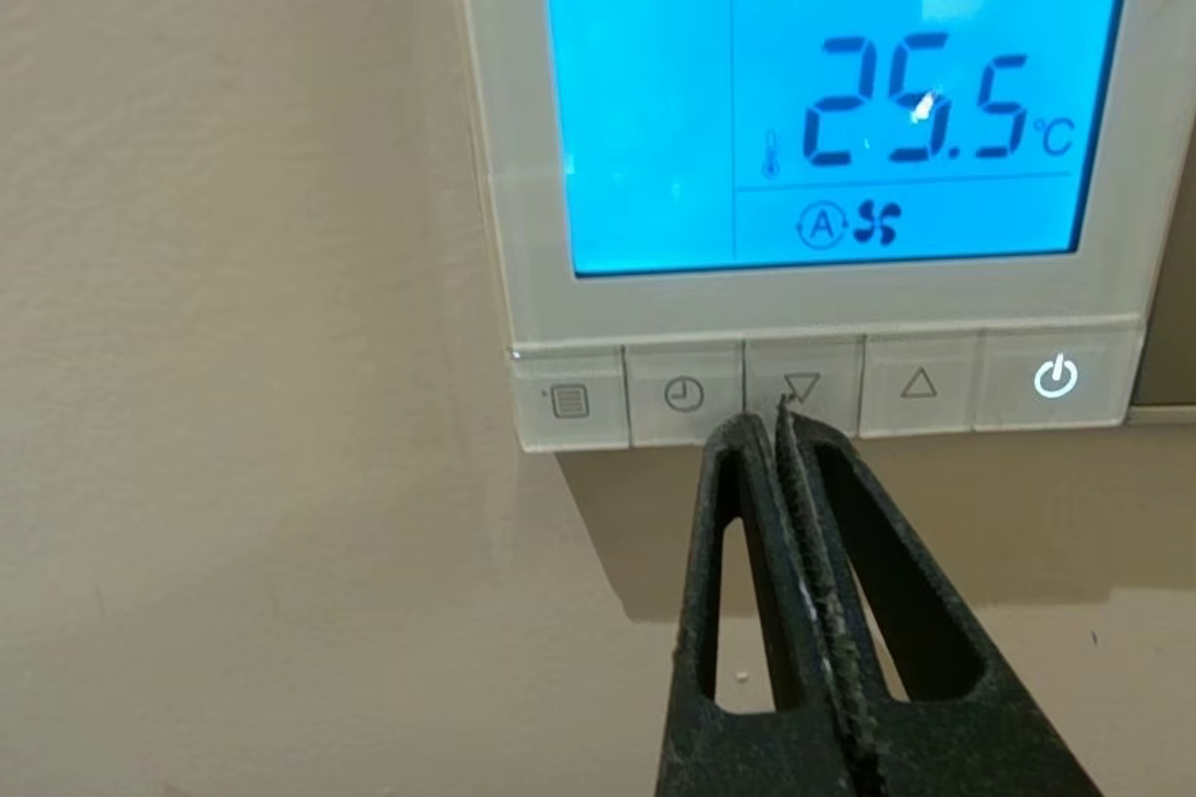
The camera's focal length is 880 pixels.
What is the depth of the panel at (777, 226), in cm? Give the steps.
True size ≈ 8.0 cm
Edge pixels: (495, 226), (1168, 226)
Apparent size = 1168 - 495 = 673 px
Depth = focal length · true size / apparent size = 880 · 8.0 / 673 = 10.5 cm
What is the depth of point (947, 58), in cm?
9.6
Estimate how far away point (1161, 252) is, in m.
0.11
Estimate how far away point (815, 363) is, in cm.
11.3
